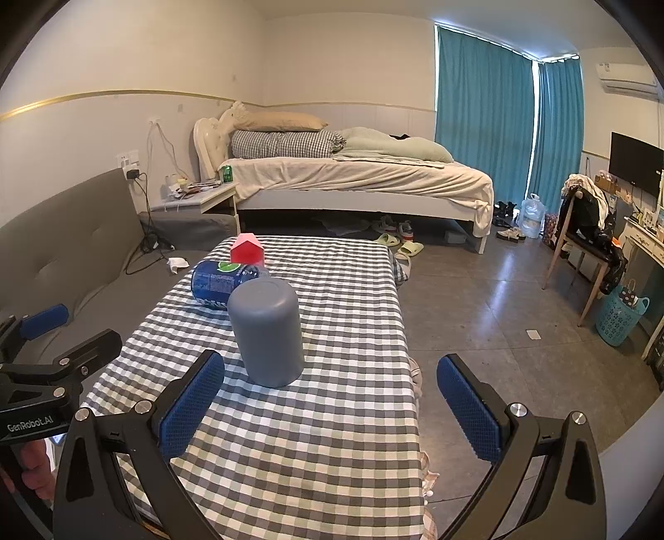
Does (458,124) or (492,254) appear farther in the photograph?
(458,124)

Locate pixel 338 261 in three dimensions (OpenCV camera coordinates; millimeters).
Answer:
(12, -35, 505)

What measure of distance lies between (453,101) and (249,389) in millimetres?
3481

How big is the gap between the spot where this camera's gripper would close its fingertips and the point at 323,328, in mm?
214

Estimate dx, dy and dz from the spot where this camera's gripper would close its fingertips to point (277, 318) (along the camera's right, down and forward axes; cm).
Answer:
(-4.9, -0.2, 9.0)

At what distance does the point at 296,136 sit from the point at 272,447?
1.92 metres

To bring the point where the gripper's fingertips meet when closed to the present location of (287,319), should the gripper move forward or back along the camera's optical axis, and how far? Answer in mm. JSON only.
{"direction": "forward", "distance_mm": 97}

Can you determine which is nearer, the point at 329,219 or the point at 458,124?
the point at 329,219

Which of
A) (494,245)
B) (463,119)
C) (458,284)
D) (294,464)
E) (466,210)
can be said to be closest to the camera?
(294,464)

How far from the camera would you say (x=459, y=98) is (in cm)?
228.3

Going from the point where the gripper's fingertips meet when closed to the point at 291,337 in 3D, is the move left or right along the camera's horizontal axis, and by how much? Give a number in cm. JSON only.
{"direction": "left", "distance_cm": 4.0}

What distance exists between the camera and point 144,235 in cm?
99.7

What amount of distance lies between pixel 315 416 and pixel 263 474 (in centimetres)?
8.1

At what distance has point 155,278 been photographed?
2.674 ft

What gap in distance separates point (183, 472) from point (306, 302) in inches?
11.57

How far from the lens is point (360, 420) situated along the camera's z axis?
0.22 metres

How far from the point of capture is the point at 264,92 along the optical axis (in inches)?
98.28

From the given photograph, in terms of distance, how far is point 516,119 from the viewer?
7.309ft

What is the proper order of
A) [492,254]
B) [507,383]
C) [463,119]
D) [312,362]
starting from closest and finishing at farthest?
1. [312,362]
2. [507,383]
3. [492,254]
4. [463,119]

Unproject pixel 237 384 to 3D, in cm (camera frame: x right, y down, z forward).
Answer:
(-10.6, 11.7, 25.6)

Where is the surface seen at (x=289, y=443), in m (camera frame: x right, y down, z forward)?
(-0.039, 0.152, 0.200)

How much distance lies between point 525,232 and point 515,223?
0.42 meters

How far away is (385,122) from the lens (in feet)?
8.53

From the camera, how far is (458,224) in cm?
211.3

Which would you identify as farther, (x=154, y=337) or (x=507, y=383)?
(x=507, y=383)

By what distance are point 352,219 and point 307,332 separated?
1.88 metres

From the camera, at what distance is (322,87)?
8.027ft
